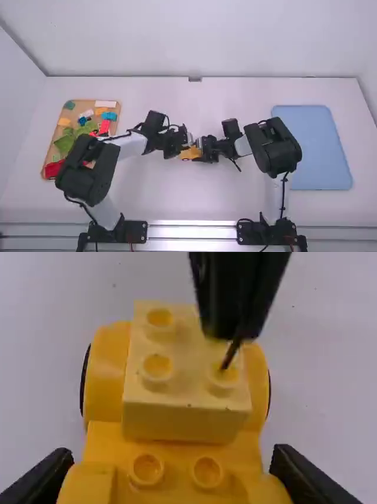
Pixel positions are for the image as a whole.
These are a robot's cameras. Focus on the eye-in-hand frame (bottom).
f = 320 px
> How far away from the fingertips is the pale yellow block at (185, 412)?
About 1.0in.
